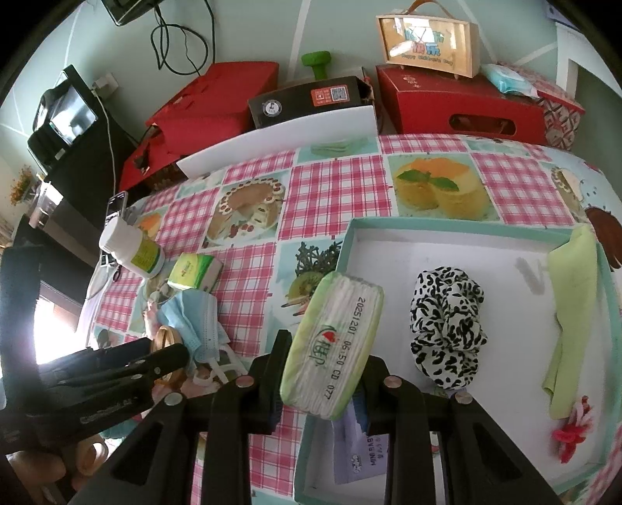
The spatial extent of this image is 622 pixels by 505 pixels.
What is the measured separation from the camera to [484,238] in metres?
0.177

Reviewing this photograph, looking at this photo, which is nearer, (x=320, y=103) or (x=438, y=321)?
(x=438, y=321)

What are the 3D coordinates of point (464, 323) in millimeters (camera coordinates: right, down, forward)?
(91, 30, 122)

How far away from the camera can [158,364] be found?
0.128 m

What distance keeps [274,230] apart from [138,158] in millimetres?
509

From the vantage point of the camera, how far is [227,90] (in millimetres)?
358

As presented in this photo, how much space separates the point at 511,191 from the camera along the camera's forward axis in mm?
200

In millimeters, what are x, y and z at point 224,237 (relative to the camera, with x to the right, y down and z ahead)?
(-116, -47, 288)

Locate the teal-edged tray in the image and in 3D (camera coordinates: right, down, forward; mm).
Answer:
[350,241], at (30, -28, 204)

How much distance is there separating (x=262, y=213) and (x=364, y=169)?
13.9cm

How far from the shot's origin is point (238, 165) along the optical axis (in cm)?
36.0

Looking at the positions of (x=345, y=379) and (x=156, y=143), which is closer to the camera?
(x=345, y=379)

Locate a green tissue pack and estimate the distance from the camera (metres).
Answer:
(332, 343), 0.075 metres

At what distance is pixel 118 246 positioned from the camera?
0.234 meters

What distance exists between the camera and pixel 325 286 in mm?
81

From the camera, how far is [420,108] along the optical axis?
0.304 metres

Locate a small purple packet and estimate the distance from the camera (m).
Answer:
(358,450), 0.123 m

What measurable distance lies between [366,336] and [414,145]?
0.300 meters

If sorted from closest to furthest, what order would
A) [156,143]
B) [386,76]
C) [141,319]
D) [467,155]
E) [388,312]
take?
[388,312]
[467,155]
[141,319]
[386,76]
[156,143]

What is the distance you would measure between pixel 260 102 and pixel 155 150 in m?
0.352
